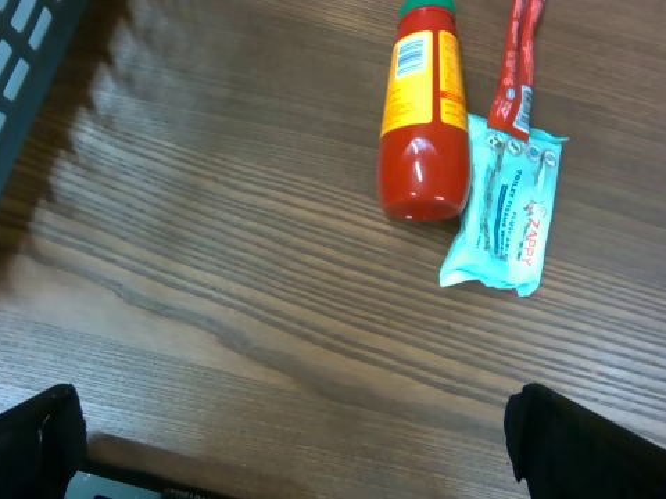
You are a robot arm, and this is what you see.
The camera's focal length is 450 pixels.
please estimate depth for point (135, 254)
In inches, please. 12.6 inches.
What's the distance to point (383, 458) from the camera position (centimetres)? 32.7 centimetres.
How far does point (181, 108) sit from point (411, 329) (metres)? 0.238 metres.
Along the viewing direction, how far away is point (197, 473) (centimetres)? 31.4 centimetres.
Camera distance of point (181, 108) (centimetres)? 33.2 centimetres.
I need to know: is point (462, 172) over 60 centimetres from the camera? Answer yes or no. No.
